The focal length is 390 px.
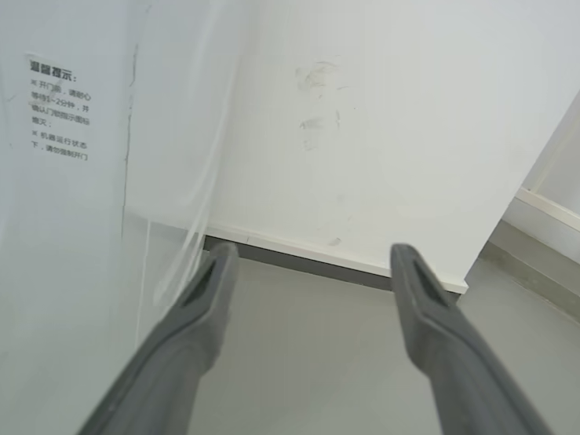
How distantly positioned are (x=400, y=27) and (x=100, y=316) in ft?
2.361

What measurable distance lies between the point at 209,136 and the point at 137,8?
347 mm

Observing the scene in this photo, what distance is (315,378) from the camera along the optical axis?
71.8 cm

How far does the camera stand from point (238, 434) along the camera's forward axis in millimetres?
592

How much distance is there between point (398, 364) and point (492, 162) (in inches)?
19.41

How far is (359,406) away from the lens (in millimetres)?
686

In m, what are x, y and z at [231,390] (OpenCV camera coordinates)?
(-0.100, 0.297, 0.657)

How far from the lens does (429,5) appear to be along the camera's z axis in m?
0.718

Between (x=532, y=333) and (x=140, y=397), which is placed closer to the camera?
(x=140, y=397)

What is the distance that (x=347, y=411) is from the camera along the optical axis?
67.1 cm

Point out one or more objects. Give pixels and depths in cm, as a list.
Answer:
- white wall (396,112): 81.2 cm

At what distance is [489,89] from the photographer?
78.0 cm

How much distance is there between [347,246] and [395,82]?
1.303 ft

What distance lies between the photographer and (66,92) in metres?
0.205

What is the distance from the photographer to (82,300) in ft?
0.892

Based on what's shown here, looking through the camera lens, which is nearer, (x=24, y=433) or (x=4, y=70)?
(x=4, y=70)

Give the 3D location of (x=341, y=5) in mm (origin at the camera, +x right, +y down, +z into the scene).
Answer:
(97, -394, 729)

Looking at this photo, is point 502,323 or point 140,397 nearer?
point 140,397
